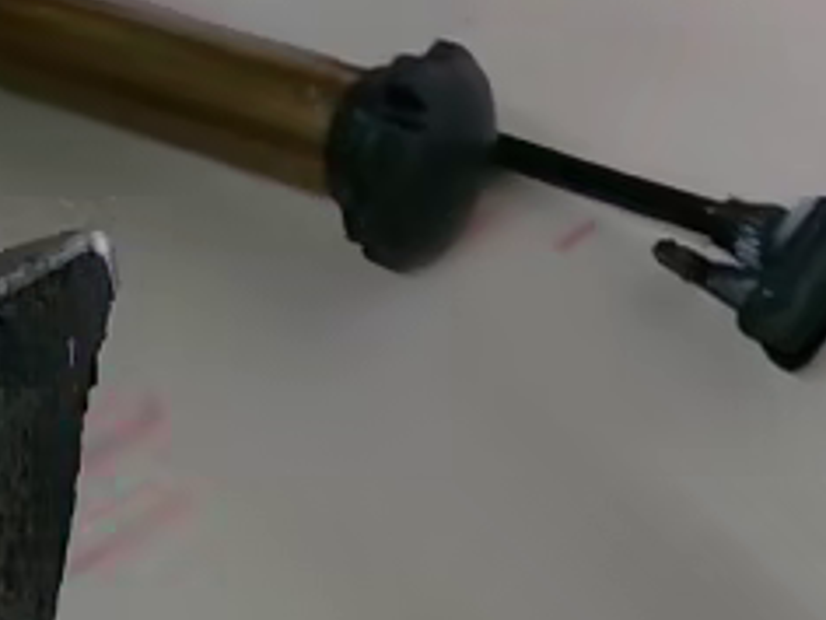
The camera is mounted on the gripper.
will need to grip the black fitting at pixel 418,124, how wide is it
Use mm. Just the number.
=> 33
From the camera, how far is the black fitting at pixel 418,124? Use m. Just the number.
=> 0.252
